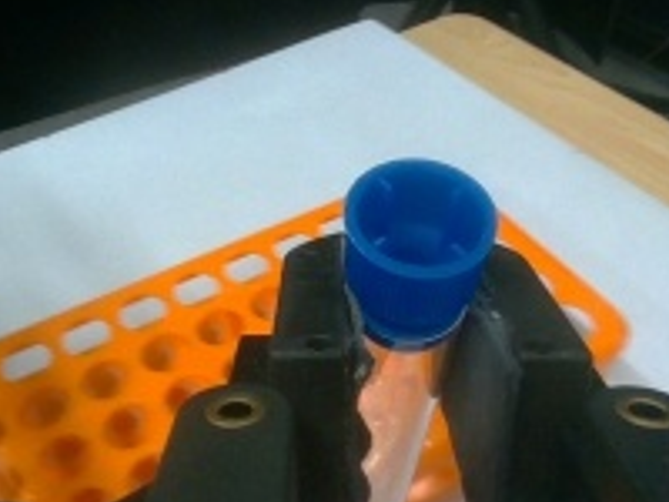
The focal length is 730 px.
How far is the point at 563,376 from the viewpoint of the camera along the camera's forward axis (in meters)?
0.072

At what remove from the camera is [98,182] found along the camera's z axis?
40.9 cm

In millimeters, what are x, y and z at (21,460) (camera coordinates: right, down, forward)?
(-101, 68, 232)

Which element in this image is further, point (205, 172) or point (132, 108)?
point (132, 108)

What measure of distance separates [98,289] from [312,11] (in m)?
1.105

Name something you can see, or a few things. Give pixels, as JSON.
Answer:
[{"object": "blue cap", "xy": [423, 252]}]

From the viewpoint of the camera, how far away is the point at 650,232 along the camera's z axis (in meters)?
0.377

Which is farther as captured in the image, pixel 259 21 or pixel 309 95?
pixel 259 21

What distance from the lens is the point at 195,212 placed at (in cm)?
39.0

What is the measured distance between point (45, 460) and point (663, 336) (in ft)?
0.859

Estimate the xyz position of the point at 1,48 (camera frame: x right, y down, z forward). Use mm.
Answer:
(-462, -281, 1004)

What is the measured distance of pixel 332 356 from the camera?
2.84 inches

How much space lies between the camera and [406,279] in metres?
0.065

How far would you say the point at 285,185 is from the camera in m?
0.406

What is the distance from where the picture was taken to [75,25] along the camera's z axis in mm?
1060

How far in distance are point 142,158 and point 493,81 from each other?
25.2cm

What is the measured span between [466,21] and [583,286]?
35.7cm

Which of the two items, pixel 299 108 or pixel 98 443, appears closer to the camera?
pixel 98 443
